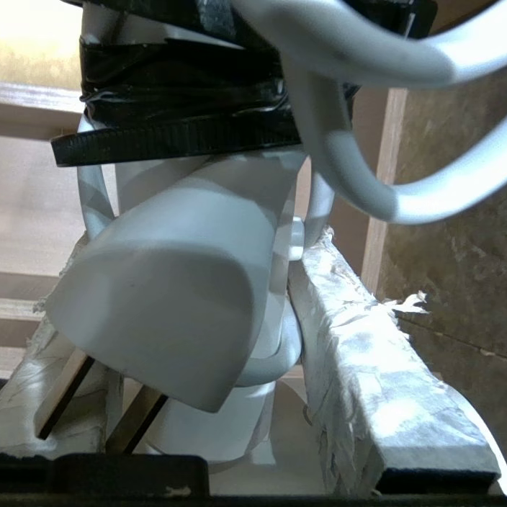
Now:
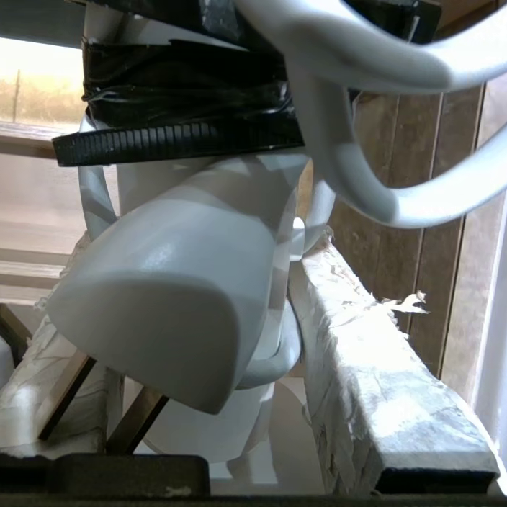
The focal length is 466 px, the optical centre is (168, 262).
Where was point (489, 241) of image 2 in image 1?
out of view
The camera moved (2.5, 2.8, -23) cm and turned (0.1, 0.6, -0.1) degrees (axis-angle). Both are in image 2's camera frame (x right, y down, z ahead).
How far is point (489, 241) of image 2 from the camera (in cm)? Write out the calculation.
Match in image 1: out of view, so can't triangulate
Estimated depth ≈ 48.8 cm
